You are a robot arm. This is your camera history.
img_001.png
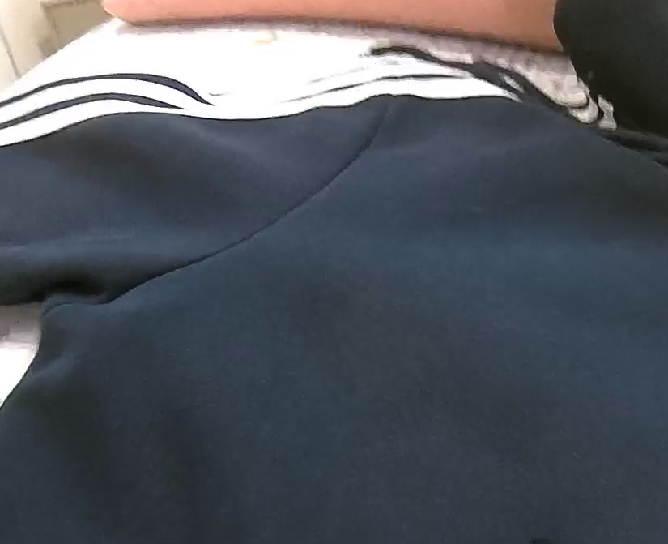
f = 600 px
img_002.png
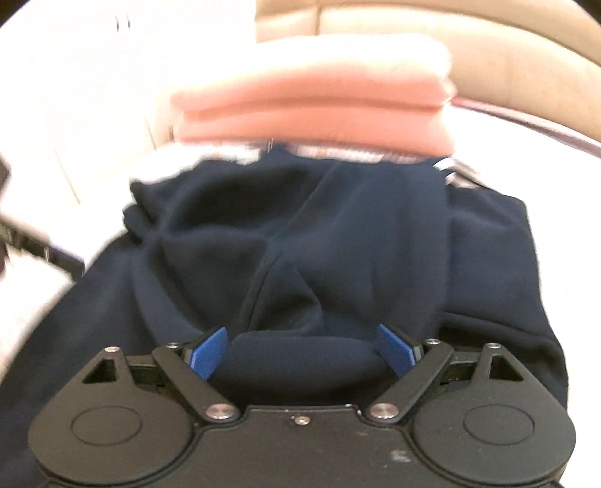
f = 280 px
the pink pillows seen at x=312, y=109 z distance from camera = 46.6 centimetres
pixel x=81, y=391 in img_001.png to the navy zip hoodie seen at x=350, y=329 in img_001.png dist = 9.0 centimetres
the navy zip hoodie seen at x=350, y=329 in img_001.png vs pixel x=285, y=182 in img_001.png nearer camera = the navy zip hoodie seen at x=350, y=329 in img_001.png
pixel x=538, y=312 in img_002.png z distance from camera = 14.3 centimetres
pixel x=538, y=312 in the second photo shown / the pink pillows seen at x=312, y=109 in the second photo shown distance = 47.9 centimetres
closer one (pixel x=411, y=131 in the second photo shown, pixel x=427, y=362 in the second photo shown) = pixel x=427, y=362 in the second photo shown
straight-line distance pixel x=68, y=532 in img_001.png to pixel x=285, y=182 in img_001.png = 16.9 centimetres
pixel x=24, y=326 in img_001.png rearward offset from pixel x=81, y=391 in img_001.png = 4.1 centimetres
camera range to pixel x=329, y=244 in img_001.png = 22.5 centimetres
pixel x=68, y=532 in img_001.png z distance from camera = 13.7 centimetres
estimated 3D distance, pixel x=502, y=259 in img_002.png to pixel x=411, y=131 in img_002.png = 32.5 centimetres
